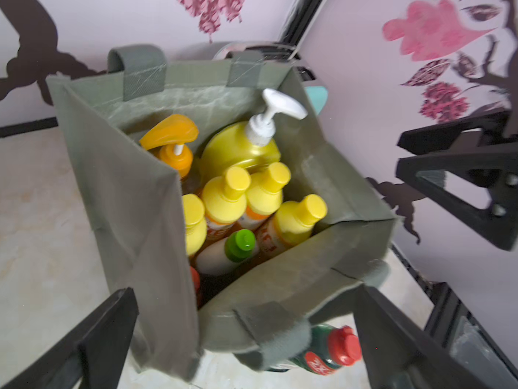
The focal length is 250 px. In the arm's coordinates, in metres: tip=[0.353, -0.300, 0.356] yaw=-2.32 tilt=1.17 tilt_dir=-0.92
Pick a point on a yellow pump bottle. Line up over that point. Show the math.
Yellow pump bottle: at (176, 131)
Where the gripper would land: (157, 352)
Error right in the image ~ -0.038 m, after correcting for the viewing angle (in raw pixels, the point is right of the landing spot)
Error up in the image ~ 0.149 m
Image right, in the arm's axes = (cos(yaw), sin(yaw)) = (cos(-2.32), sin(-2.32)) = (-0.681, -0.732)
Image up, in the arm's axes = (-sin(yaw), cos(yaw)) = (0.732, -0.681)
Move = error right * image right + error up * image up = -0.038 * (-0.681, -0.732) + 0.149 * (0.732, -0.681) = (0.135, -0.074) m
Target = tip + move = (0.353, -0.300) + (0.135, -0.074) = (0.488, -0.374) m
Length of the move = sqrt(0.135**2 + (-0.074)**2) = 0.154 m
Lined up before moving (within 0.02 m)? 0.154 >= 0.02, so no
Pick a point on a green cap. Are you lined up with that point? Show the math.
Green cap: at (241, 241)
Where the gripper would land: (157, 352)
Error right in the image ~ 0.055 m
Error up in the image ~ 0.086 m
Image right, in the arm's axes = (cos(yaw), sin(yaw)) = (cos(-2.32), sin(-2.32)) = (-0.681, -0.732)
Image up, in the arm's axes = (-sin(yaw), cos(yaw)) = (0.732, -0.681)
Move = error right * image right + error up * image up = 0.055 * (-0.681, -0.732) + 0.086 * (0.732, -0.681) = (0.025, -0.099) m
Target = tip + move = (0.353, -0.300) + (0.025, -0.099) = (0.378, -0.399) m
Length of the move = sqrt(0.025**2 + (-0.099)**2) = 0.102 m
Lined up (within 0.02 m)? 0.102 >= 0.02, so no
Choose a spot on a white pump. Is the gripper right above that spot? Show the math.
White pump: at (281, 103)
Where the gripper would land: (157, 352)
Error right in the image ~ 0.067 m
Error up in the image ~ 0.203 m
Image right, in the arm's axes = (cos(yaw), sin(yaw)) = (cos(-2.32), sin(-2.32)) = (-0.681, -0.732)
Image up, in the arm's axes = (-sin(yaw), cos(yaw)) = (0.732, -0.681)
Move = error right * image right + error up * image up = 0.067 * (-0.681, -0.732) + 0.203 * (0.732, -0.681) = (0.103, -0.187) m
Target = tip + move = (0.353, -0.300) + (0.103, -0.187) = (0.456, -0.487) m
Length of the move = sqrt(0.103**2 + (-0.187)**2) = 0.213 m
Lined up (within 0.02 m)? 0.213 >= 0.02, so no
